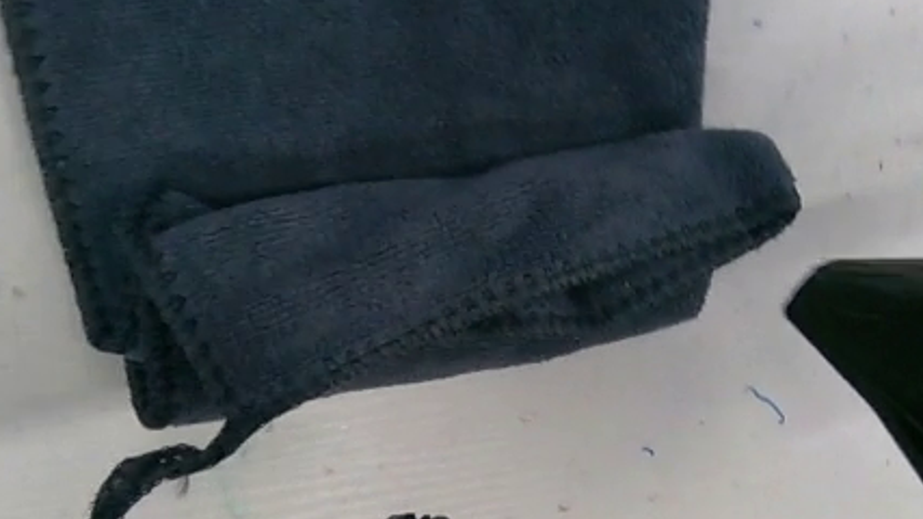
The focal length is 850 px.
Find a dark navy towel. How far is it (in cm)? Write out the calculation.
Position in the image: (364, 111)
Opposite edges: (66, 246), (792, 183)
Span in pixels = sqrt((792 - 66)**2 + (246 - 183)**2) = 729 px
Physical span ~ 15.3 cm
Depth = focal length * physical span / span in pixels = 850 * 15.3 / 729 = 17.8 cm
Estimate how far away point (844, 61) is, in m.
0.225
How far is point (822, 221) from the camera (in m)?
0.246
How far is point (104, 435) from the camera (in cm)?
18.8
